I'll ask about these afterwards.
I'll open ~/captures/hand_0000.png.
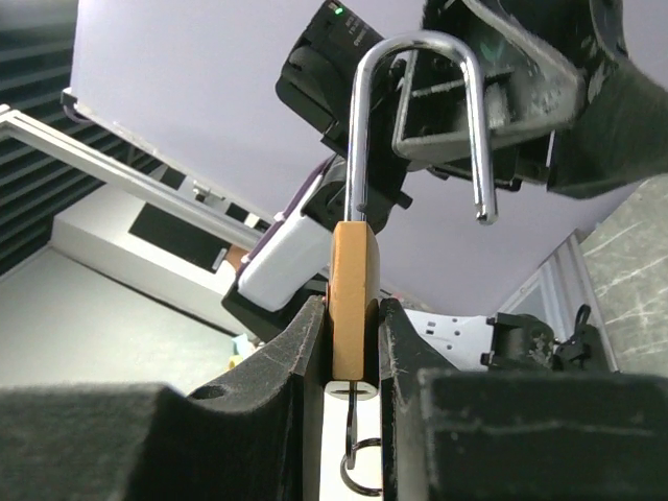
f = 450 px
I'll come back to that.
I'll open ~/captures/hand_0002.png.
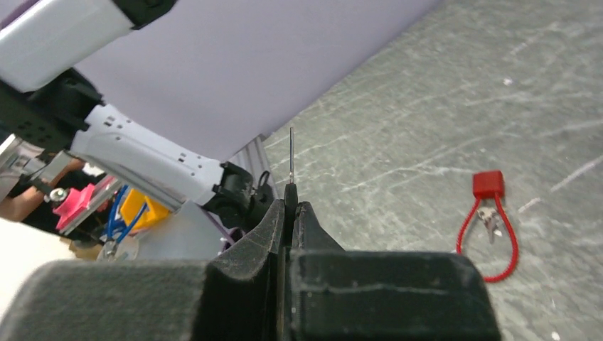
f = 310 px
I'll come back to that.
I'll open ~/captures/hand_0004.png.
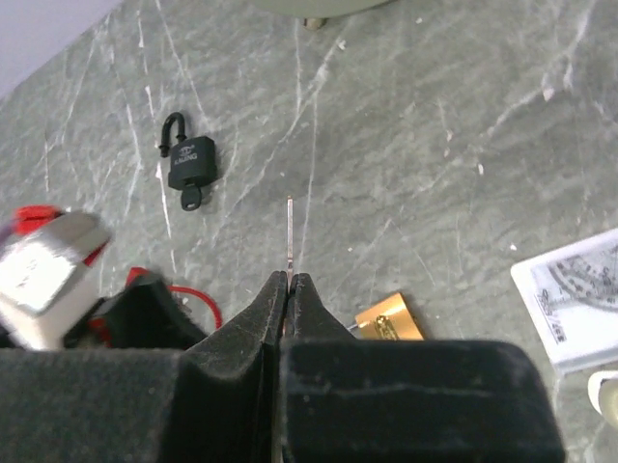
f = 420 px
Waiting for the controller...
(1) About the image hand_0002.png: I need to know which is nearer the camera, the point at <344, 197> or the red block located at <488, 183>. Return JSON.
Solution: {"result": "red block located at <488, 183>"}
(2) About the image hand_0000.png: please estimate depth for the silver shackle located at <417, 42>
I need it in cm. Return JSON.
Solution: {"result_cm": 16.7}
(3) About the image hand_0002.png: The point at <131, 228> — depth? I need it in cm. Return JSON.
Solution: {"result_cm": 81.5}
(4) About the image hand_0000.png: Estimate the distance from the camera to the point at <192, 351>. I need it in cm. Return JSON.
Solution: {"result_cm": 348.7}
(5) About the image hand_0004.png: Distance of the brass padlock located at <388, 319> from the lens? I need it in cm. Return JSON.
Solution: {"result_cm": 34.2}
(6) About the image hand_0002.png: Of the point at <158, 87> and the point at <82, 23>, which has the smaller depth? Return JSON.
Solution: {"result": "point at <82, 23>"}
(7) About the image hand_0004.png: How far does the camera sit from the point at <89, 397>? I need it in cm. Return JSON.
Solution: {"result_cm": 3.2}
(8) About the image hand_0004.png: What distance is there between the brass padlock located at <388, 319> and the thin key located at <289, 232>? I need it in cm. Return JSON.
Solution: {"result_cm": 13.1}
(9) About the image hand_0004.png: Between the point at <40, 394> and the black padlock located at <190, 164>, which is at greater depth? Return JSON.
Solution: {"result": "black padlock located at <190, 164>"}
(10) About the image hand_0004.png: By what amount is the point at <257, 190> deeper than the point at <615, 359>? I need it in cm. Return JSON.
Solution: {"result_cm": 16.1}
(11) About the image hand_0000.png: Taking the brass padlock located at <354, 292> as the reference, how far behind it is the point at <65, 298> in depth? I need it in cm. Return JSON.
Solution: {"result_cm": 335.9}
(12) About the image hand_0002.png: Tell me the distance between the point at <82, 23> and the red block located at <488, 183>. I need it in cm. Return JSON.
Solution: {"result_cm": 47.5}
